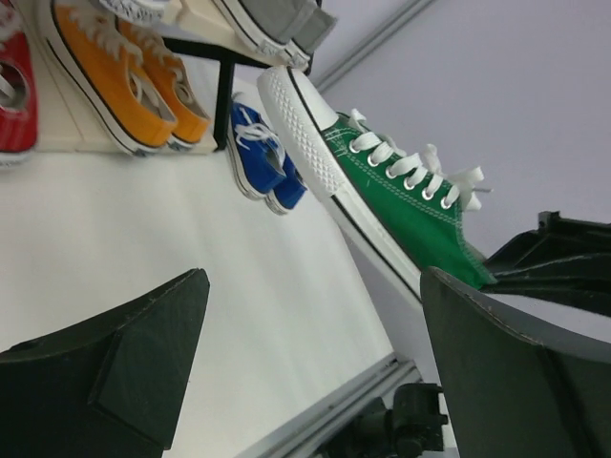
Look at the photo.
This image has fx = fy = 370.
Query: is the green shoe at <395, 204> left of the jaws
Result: no
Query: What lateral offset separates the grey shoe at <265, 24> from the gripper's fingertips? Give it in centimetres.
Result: 5.1 centimetres left
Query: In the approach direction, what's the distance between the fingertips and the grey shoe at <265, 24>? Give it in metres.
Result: about 0.329 metres
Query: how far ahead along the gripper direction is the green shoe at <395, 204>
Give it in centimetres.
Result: about 9.9 centimetres
